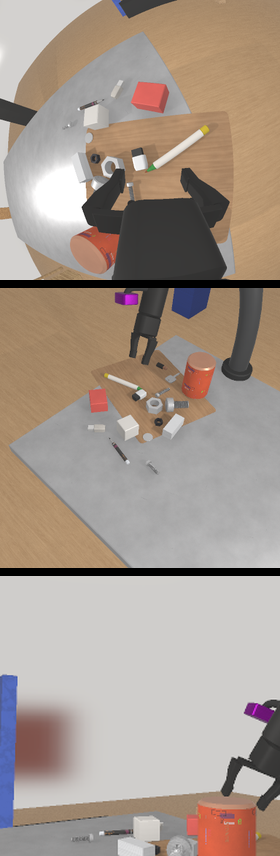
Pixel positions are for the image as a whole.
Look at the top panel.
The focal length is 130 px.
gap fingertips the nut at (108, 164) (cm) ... 14
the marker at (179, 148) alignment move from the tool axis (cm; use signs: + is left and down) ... -5, -1
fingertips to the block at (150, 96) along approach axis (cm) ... 10
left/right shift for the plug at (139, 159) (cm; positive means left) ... 2
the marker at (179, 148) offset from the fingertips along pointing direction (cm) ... 7
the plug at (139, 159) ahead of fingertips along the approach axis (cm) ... 8
